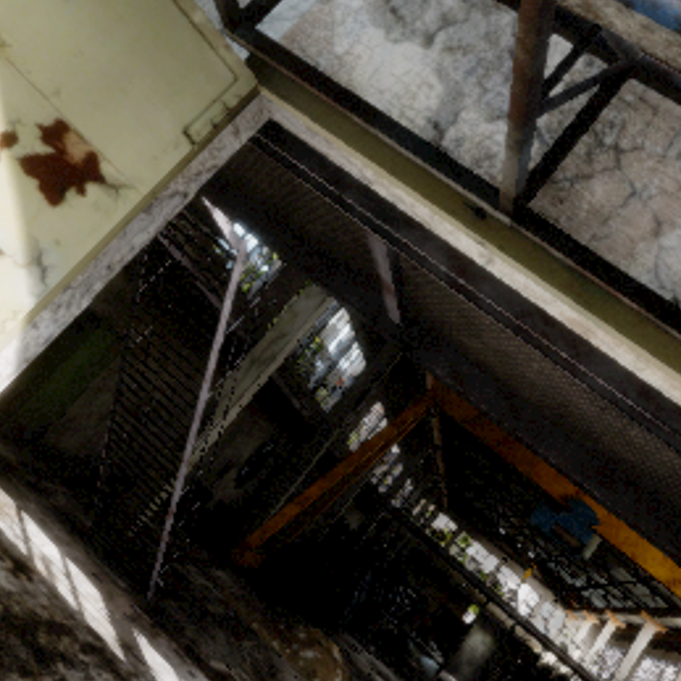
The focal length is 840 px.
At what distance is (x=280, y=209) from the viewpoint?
5749mm

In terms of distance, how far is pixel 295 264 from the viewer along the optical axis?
20.1ft

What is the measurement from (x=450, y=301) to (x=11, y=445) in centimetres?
1252

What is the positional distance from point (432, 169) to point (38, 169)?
148 cm

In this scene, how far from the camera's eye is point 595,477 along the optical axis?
17.4 feet

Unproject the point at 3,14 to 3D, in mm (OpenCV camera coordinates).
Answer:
(-1170, -1154, 2850)

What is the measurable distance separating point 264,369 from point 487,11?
42.4 ft

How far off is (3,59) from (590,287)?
7.41 feet

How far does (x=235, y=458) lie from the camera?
28.6m

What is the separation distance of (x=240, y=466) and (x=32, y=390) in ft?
48.7

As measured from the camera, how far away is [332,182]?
3812mm

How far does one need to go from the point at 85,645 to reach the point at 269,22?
826cm

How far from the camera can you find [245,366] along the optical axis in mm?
16165

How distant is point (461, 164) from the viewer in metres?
3.19

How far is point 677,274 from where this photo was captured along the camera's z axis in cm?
305

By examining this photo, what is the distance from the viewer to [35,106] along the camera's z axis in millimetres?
3022

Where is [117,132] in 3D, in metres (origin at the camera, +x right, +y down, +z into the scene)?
(-0.86, -0.83, 3.22)

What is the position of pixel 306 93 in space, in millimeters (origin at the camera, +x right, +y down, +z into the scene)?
(-141, -1067, 3446)
